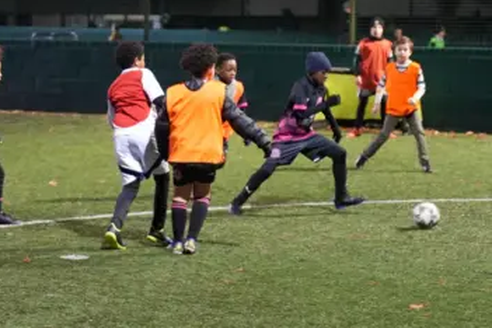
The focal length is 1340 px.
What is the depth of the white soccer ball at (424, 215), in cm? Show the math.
Edges: (412, 215), (440, 215)
Physical size ≈ 24.1 cm
Size in the image = 440 − 412 = 28 px
Distance = focal length × physical size ÷ size in the image = 1340 × 24.1 ÷ 28 = 1153.4 cm
